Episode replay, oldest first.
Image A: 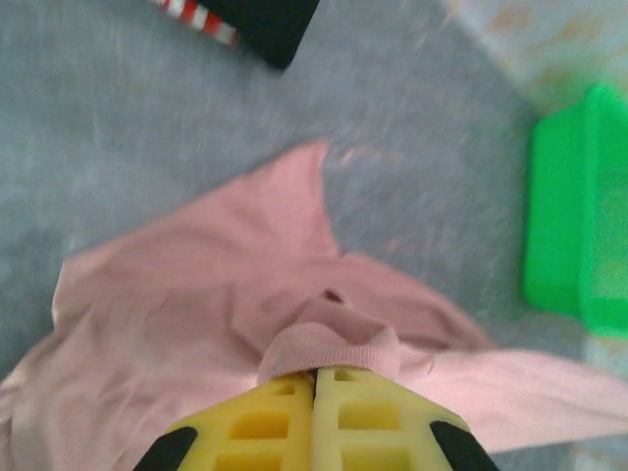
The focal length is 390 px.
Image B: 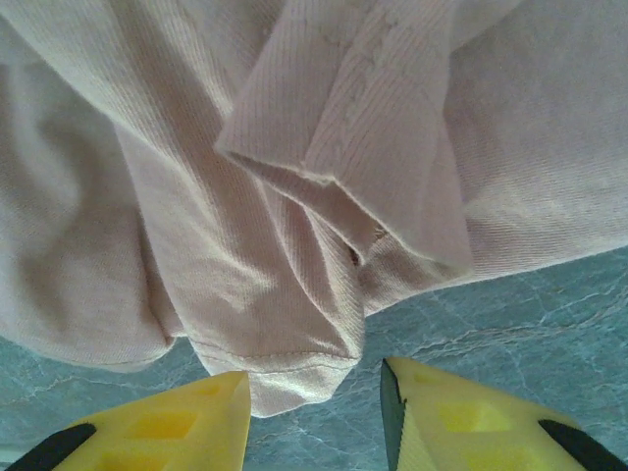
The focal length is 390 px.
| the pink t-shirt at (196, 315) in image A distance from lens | 0.30 meters |
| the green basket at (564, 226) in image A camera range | 0.54 meters |
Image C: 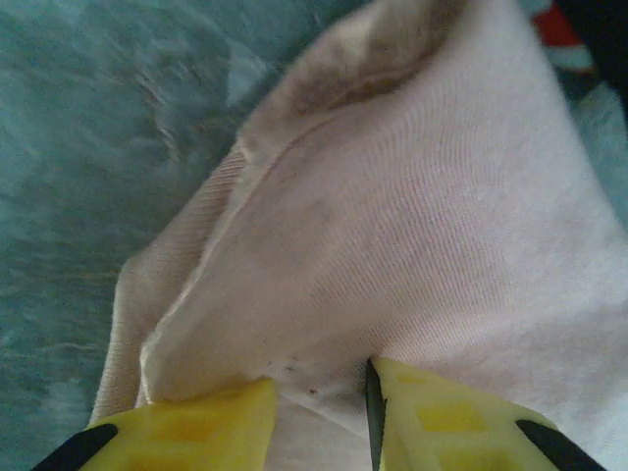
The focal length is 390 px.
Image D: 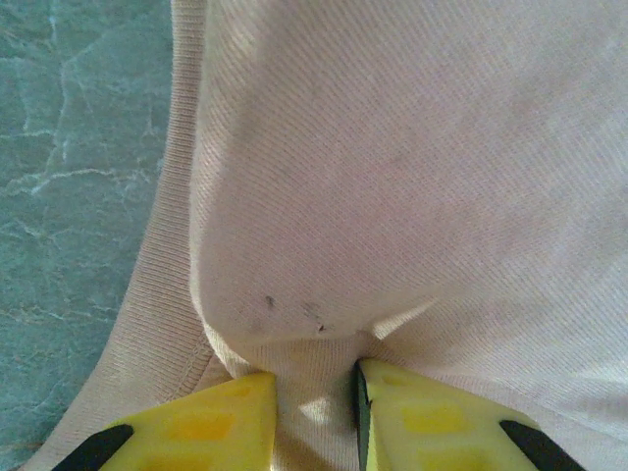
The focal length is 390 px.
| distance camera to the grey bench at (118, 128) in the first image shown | 0.28 meters |
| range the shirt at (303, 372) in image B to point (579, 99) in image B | 0.09 meters |
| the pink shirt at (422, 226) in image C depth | 0.08 meters |
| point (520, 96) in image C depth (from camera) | 0.08 meters |
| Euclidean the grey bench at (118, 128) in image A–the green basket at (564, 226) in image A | 0.57 meters |
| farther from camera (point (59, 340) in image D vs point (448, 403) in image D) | Point (59, 340) in image D |
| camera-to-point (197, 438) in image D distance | 0.06 meters |
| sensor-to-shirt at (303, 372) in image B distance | 0.10 meters |
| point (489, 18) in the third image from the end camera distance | 0.08 meters |
